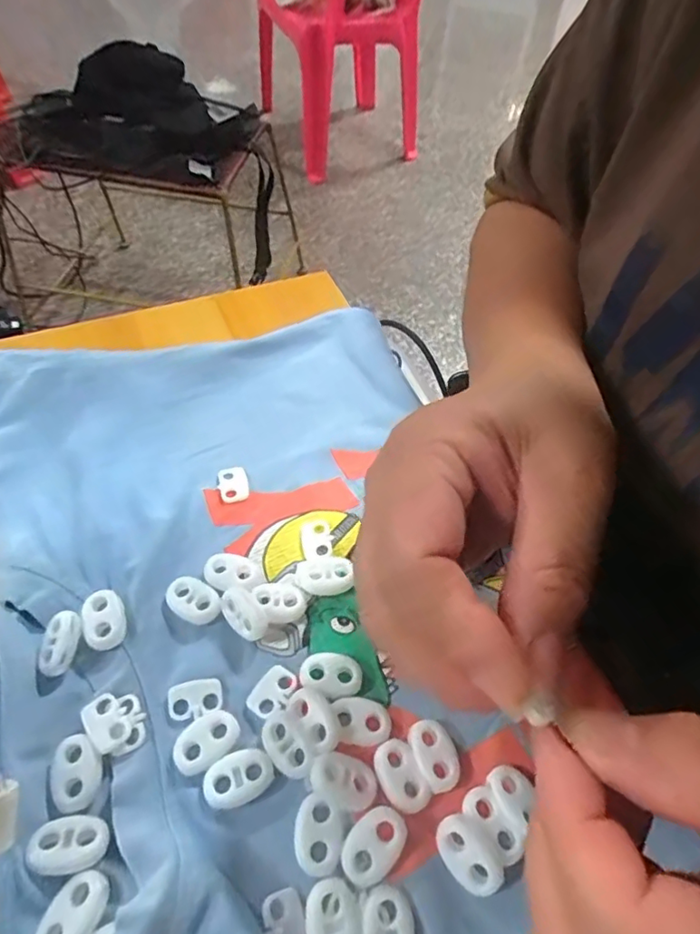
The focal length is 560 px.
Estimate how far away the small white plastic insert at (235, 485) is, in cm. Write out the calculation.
Edges: (233, 467), (233, 503)
Physical span ≈ 1.6 cm
Apparent span = 503 - 467 = 36 px
Depth = focal length × physical span / apparent span = 560 × 1.6 / 36 = 24.9 cm
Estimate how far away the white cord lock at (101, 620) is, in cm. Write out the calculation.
Edges: (102, 589), (102, 651)
Physical span ≈ 2.3 cm
Apparent span = 651 - 589 = 62 px
Depth = focal length × physical span / apparent span = 560 × 2.3 / 62 = 20.8 cm
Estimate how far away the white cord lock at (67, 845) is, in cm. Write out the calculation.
Edges: (27, 845), (108, 845)
Physical span ≈ 2.4 cm
Apparent span = 108 - 27 = 81 px
Depth = focal length × physical span / apparent span = 560 × 2.4 / 81 = 16.6 cm
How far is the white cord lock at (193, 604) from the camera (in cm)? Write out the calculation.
Edges: (170, 584), (218, 616)
Physical span ≈ 2.2 cm
Apparent span = √((218 - 170)² + (616 - 584)²) = 58 px
Depth = focal length × physical span / apparent span = 560 × 2.2 / 58 = 21.2 cm
